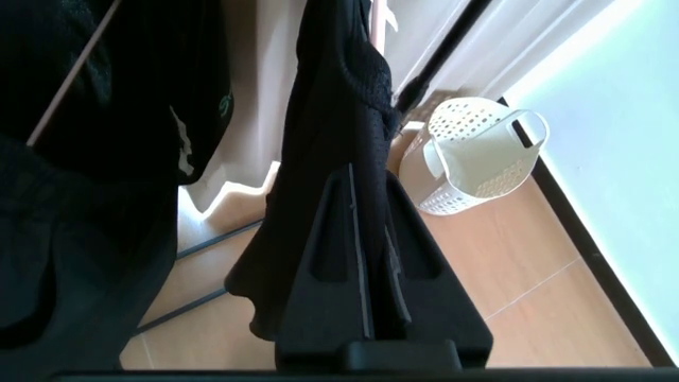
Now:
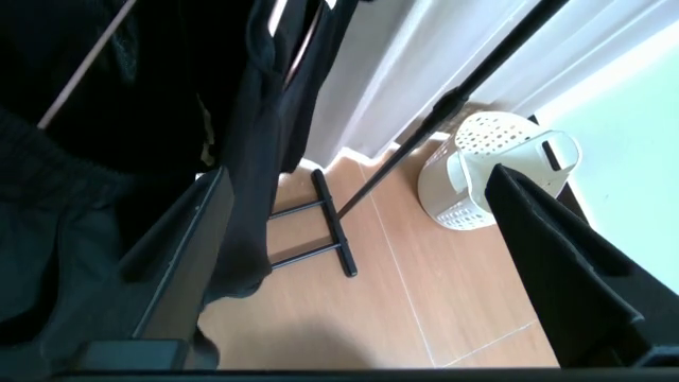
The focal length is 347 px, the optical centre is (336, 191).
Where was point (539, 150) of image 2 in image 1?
[509, 129]
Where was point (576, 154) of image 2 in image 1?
[544, 130]
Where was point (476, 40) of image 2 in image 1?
[436, 31]
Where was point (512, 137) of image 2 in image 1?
[484, 120]
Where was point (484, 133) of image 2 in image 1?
[456, 119]
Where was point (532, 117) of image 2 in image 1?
[501, 99]
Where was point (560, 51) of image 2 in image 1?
[517, 34]
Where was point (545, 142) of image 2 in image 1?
[515, 121]
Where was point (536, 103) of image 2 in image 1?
[502, 86]
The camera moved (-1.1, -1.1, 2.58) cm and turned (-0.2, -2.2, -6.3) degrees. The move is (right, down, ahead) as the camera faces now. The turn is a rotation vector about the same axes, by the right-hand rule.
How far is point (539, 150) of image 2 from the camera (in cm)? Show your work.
Match in image 1: (509, 129)
Lens distortion: small
Without the rotation = (509, 129) rotated by (0.2, 2.2, 6.3) degrees = (532, 147)
Disparity in x = 532 - 539 = -7 px, too small to triangulate
Depth ≈ 124.7 cm
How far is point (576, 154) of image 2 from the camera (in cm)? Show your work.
Match in image 1: (544, 130)
Lens distortion: small
Without the rotation = (544, 130) rotated by (0.2, 2.2, 6.3) degrees = (568, 152)
Disparity in x = 568 - 576 = -8 px, too small to triangulate
Depth ≈ 113.7 cm
